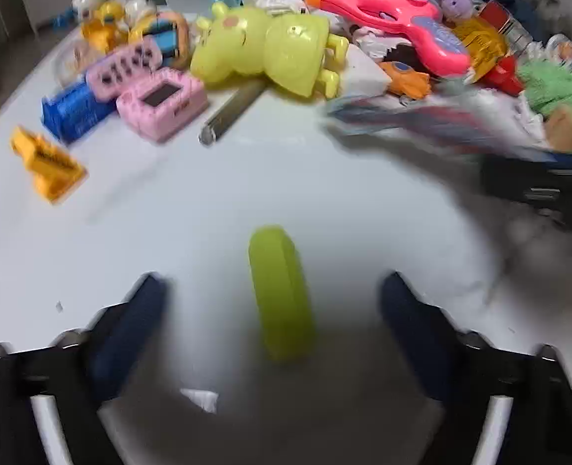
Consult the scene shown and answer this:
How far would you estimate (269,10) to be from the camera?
0.638 ft

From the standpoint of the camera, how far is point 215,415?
0.096 meters

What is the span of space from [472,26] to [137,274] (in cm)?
31.9

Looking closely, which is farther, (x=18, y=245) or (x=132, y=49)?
(x=132, y=49)

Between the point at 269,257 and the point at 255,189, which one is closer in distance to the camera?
the point at 269,257

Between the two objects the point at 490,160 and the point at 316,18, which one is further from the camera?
the point at 316,18

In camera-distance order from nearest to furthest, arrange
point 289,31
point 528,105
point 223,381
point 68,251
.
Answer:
1. point 223,381
2. point 68,251
3. point 289,31
4. point 528,105

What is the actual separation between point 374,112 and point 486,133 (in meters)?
0.055

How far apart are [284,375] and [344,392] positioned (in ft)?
0.078

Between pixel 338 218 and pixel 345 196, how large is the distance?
13mm

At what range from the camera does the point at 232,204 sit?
0.464ft

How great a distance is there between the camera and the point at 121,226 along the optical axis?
0.133m

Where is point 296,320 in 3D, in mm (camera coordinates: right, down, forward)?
(4, 30, 103)

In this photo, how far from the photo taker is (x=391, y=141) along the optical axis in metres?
0.169

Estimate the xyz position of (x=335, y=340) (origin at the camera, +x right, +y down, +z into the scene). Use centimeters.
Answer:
(1.9, 4.2, 11.3)

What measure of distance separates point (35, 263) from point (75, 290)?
0.111 feet

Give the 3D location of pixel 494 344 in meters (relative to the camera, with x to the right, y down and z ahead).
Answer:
(0.095, 0.054, 0.110)

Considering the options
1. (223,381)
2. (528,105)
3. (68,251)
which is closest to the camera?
(223,381)

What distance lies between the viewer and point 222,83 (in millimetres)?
187

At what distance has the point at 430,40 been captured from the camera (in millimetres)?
167

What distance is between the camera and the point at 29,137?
0.370 feet

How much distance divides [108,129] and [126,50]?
0.176 ft

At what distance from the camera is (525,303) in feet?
0.390
